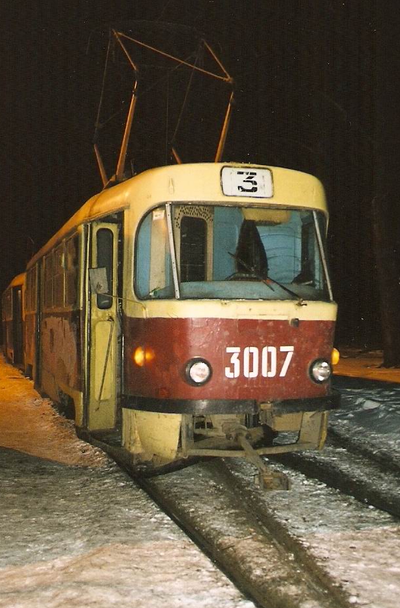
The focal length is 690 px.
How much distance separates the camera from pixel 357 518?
528 centimetres

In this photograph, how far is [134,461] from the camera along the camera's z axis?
630 centimetres

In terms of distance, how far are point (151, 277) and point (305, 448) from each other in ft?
6.74

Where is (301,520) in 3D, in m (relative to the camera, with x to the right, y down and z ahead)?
(0.77, 1.63, 5.22)

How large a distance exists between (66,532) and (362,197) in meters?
25.6

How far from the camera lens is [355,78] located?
18979mm

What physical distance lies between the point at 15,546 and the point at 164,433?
1669 mm

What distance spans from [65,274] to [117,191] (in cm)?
224

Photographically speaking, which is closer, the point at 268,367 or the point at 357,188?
the point at 268,367

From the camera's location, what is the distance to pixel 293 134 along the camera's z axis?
19668 millimetres

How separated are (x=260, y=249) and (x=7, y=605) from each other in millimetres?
3606

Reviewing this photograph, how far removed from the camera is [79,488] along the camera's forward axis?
20.3 feet

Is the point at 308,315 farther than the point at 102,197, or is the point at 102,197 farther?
the point at 102,197

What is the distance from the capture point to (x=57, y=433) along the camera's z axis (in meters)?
9.22

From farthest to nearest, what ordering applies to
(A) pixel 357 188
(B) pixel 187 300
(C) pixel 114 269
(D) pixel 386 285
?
1. (A) pixel 357 188
2. (D) pixel 386 285
3. (C) pixel 114 269
4. (B) pixel 187 300

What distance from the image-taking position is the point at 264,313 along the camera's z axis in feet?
19.3

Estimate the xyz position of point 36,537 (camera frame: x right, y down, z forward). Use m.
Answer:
(-1.14, 1.64, 4.85)

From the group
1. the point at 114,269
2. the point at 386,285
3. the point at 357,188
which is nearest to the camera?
the point at 114,269

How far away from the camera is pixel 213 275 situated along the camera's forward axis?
6.03m

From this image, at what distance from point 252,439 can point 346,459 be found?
172 cm

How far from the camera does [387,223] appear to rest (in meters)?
17.6

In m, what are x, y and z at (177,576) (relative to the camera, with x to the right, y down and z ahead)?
(-0.13, 1.61, 4.08)

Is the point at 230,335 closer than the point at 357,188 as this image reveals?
Yes
